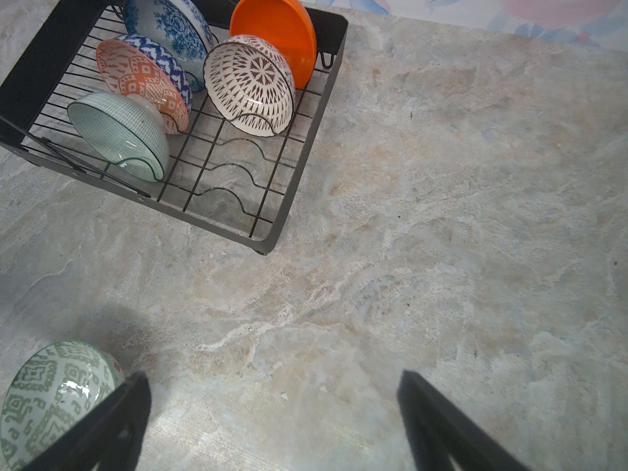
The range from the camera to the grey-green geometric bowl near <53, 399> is 24 cm.
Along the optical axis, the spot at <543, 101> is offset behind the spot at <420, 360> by 9 cm.
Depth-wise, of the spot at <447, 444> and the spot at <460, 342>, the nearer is the spot at <447, 444>.
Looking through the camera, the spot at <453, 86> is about 39 cm away.
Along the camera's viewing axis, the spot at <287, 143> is 36 cm out.
